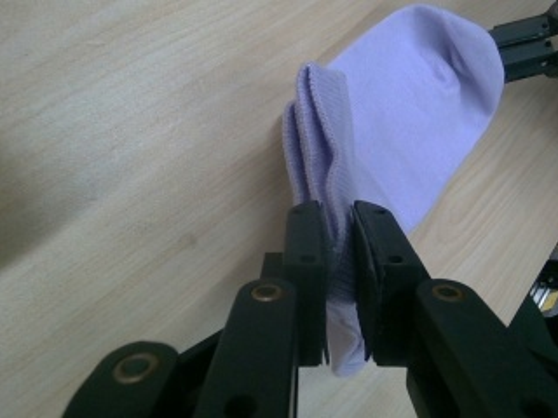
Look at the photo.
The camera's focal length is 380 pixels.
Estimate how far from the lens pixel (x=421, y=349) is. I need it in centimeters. 7.0 centimeters
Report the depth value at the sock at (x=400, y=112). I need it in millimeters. 177 millimeters
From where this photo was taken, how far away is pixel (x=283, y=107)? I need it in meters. 0.157 meters
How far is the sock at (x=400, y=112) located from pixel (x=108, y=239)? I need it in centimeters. 13.6 centimeters
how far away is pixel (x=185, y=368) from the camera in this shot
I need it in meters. 0.062 meters
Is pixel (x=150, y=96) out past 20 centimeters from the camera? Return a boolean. false
